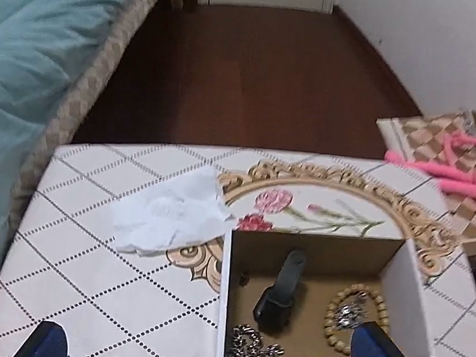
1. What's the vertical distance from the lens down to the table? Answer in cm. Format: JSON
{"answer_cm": 31.4}
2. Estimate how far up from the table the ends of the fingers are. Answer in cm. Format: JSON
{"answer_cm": 18.8}
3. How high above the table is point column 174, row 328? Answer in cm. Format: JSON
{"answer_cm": 0.0}
